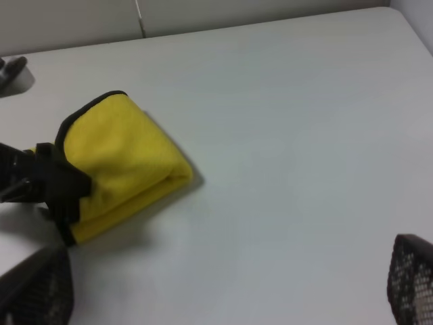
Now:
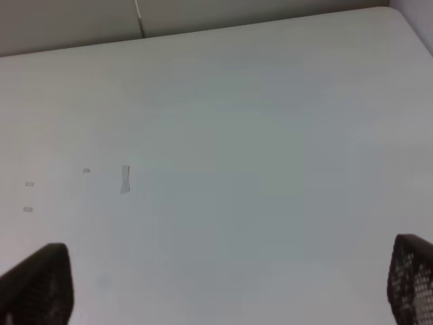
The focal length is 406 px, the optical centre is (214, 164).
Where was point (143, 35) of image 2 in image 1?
[143, 35]
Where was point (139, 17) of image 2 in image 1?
[139, 18]
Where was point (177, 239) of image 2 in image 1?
[178, 239]
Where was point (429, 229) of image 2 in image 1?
[429, 229]
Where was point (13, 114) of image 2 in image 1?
[14, 114]
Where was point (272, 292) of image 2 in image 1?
[273, 292]
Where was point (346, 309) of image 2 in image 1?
[346, 308]
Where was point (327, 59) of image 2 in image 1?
[327, 58]
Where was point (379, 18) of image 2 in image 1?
[379, 18]
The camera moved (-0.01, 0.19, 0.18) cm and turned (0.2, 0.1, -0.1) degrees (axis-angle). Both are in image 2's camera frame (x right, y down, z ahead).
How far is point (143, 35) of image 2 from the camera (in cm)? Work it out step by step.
In image 1: (143, 35)
Lens distortion: small
Corrected for the turn = (143, 35) rotated by (-0.2, -0.1, 0.1) degrees = (143, 36)
Shift in y = 36 - 35 = 1 px, too small to triangulate
Depth by eye ≈ 64.1 cm
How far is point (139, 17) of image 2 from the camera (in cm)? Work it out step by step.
In image 1: (139, 18)
Lens distortion: small
Corrected for the turn = (139, 18) rotated by (-0.2, -0.1, 0.1) degrees = (139, 19)
Shift in y = 19 - 17 = 2 px, too small to triangulate
Depth by eye ≈ 61.7 cm
